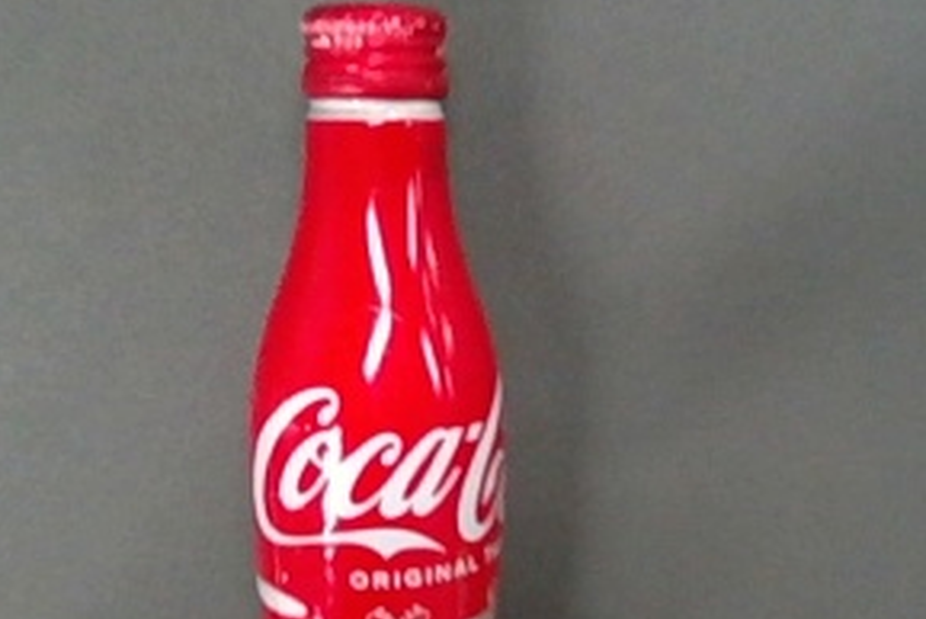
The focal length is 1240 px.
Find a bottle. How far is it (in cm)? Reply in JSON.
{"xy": [379, 392], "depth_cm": 23.3}
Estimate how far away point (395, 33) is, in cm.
22.9
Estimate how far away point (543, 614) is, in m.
0.295
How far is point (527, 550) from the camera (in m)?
0.291
